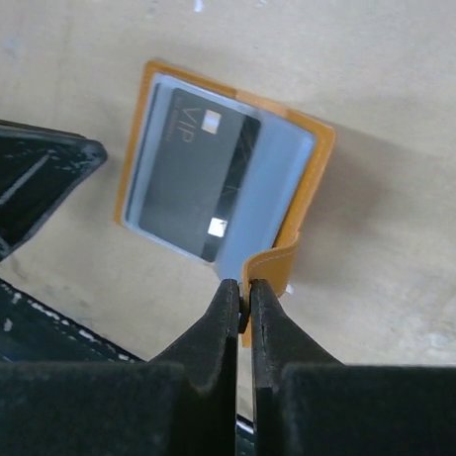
The estimated depth of the dark credit card from the camera is 23.0 centimeters.
